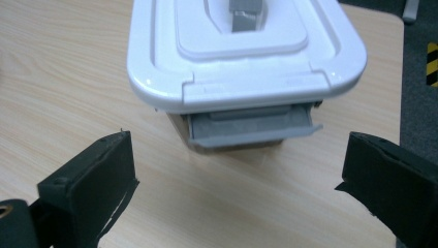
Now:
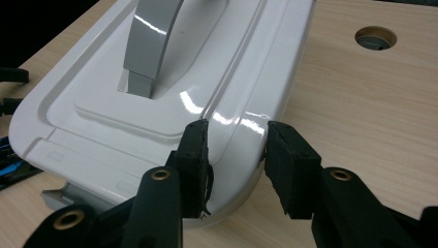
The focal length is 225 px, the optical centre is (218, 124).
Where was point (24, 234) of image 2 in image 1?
out of view
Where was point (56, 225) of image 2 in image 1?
on the gripper
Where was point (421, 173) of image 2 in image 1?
hidden
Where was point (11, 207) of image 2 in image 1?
out of view
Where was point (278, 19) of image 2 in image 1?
out of view
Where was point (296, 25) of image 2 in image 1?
out of view
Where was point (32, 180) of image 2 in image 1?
out of view
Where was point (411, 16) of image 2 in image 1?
out of view
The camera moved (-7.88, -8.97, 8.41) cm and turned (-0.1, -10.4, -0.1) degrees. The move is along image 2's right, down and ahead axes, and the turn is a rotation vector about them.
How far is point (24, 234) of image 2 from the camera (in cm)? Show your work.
In image 1: out of view, so can't triangulate
Depth by eye: about 24.5 cm
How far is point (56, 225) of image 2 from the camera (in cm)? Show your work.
In image 1: it moves with the camera, so can't triangulate
Depth by eye: about 5.4 cm
